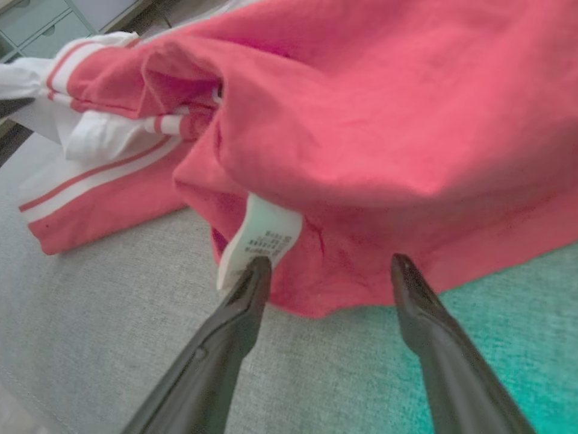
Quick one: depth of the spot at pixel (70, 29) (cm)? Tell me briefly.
It's 188.2 cm away.
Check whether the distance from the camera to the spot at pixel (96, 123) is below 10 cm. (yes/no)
no
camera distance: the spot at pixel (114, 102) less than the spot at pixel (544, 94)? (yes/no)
no
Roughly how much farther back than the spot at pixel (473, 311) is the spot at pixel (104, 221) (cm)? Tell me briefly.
It's 10.4 cm deeper.
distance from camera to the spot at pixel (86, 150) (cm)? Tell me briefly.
17.7 cm from the camera.
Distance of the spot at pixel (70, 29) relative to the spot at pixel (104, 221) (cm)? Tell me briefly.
Roughly 230.2 cm in a straight line.
